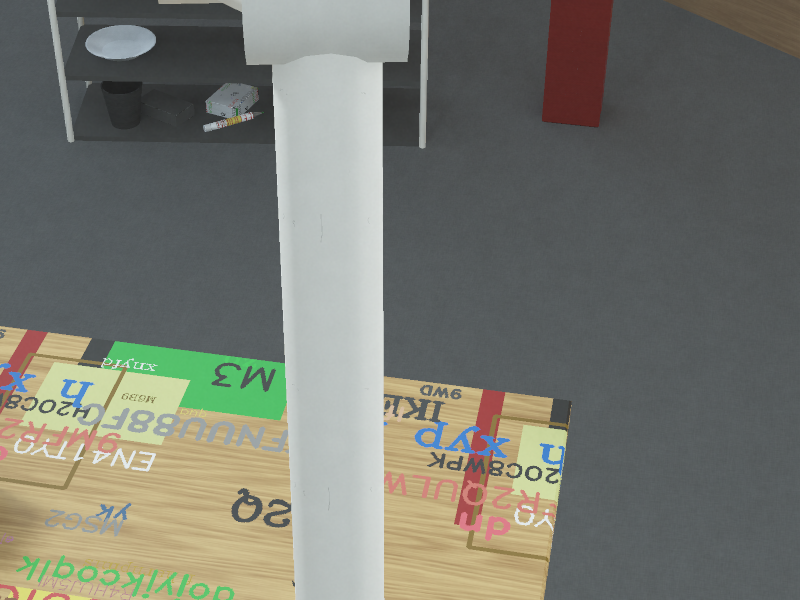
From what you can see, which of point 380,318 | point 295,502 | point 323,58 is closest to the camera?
point 323,58

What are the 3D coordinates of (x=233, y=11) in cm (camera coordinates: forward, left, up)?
(293.7, 32.2, 55.7)

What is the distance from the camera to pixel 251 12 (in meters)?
0.517

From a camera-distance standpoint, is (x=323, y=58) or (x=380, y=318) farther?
(x=380, y=318)

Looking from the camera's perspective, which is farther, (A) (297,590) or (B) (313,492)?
(A) (297,590)

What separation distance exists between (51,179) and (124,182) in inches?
5.72

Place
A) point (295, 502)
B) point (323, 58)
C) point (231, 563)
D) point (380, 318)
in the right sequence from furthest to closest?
point (231, 563)
point (295, 502)
point (380, 318)
point (323, 58)

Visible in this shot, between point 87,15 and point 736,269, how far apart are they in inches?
52.13

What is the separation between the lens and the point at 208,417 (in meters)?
1.201

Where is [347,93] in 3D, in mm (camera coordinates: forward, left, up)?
(542, 19, 74)

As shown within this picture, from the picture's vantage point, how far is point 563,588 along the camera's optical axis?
2185mm

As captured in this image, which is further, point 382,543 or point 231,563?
point 231,563

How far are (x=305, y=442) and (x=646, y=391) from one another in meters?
1.949

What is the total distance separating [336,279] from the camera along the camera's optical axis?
58.1cm

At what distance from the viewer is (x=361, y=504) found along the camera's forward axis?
0.642 metres

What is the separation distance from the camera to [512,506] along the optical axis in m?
1.128

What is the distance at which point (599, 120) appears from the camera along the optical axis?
3.163m

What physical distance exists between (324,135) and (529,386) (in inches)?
78.89

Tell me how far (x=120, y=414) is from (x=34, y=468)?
0.273 ft

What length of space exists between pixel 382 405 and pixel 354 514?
1.96 inches

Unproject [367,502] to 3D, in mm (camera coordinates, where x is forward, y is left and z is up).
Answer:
(644, 14, -86)

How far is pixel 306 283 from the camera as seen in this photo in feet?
1.917

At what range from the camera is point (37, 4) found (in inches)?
140.78
